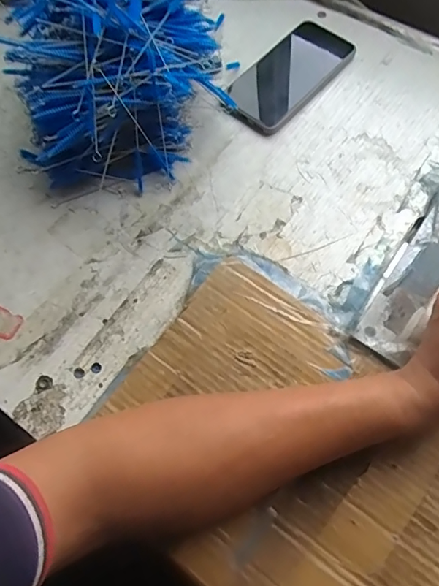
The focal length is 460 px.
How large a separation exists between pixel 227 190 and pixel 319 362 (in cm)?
19.6

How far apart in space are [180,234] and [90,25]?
0.197 meters

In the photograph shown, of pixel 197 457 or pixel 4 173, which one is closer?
pixel 197 457

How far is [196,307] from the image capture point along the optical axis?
1.338 feet

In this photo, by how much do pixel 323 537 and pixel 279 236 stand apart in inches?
9.98

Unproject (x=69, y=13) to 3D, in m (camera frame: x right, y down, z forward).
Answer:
(-0.136, -0.254, 0.414)

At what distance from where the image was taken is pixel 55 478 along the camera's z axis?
0.283 metres

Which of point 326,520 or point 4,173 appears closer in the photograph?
point 326,520

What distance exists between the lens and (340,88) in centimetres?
50.6

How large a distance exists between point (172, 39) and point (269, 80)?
14.1cm

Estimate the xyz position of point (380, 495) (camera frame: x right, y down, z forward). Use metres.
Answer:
(0.120, 0.150, 0.341)

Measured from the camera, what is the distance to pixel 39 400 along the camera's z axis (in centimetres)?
39.5

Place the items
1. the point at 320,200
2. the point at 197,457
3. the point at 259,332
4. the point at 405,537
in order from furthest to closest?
the point at 320,200 → the point at 259,332 → the point at 405,537 → the point at 197,457

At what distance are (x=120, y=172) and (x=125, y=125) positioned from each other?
0.164ft

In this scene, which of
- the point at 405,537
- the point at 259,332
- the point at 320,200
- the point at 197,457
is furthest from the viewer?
the point at 320,200

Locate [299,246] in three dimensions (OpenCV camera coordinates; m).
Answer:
(0.077, -0.045, 0.432)

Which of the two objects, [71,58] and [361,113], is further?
[361,113]

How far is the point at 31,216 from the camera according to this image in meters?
0.464

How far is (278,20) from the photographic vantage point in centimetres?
54.7

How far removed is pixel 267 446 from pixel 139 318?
169 mm

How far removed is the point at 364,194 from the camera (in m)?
0.450

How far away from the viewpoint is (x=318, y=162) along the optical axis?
1.534 ft

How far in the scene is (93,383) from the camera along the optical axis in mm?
397
